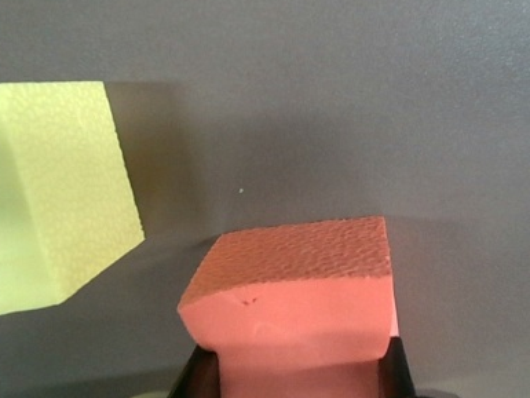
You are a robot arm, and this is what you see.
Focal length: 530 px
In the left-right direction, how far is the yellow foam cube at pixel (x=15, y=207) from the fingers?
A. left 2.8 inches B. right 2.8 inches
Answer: A
